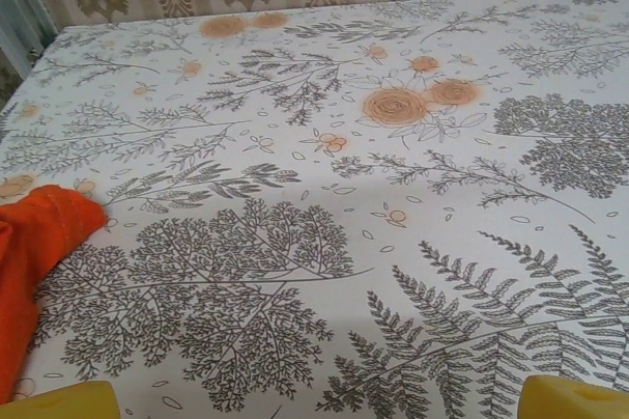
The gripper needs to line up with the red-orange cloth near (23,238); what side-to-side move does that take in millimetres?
128 mm to the left.
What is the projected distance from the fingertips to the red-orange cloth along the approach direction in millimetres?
91 mm forward.
